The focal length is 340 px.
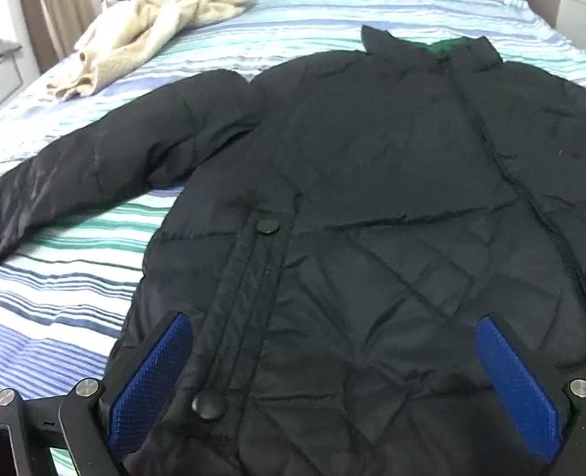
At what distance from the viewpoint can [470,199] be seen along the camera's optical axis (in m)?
0.208

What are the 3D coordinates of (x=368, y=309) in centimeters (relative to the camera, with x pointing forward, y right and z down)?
(16.9, 3.8, 3.7)

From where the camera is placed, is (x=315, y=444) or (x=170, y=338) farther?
(x=315, y=444)

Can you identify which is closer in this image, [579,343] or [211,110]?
[579,343]

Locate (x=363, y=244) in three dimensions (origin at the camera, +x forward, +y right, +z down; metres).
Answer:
(0.197, 0.041, 0.004)

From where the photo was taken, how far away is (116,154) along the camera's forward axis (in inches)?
10.72

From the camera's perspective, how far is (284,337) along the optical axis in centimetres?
16.4

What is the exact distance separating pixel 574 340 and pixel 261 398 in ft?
0.508

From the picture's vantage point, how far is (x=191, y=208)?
0.778ft

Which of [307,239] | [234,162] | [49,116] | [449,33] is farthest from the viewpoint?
[449,33]

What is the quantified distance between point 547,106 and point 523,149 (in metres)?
0.131

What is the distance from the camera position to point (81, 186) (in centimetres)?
26.1

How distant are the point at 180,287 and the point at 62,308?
0.375ft

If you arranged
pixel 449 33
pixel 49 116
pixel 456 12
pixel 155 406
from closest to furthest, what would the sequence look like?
1. pixel 155 406
2. pixel 49 116
3. pixel 449 33
4. pixel 456 12

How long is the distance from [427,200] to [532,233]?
7.5cm

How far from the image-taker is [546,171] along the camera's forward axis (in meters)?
0.221

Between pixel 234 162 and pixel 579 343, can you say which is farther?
pixel 234 162

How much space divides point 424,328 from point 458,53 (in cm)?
41.6

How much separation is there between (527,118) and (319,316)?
1.020ft

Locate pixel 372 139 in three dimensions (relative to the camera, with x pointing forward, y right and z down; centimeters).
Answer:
(27.1, 6.6, -8.2)

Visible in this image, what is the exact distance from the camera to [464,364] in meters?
0.133

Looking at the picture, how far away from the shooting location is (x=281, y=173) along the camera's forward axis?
25.3cm

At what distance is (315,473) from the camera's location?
11.4 centimetres
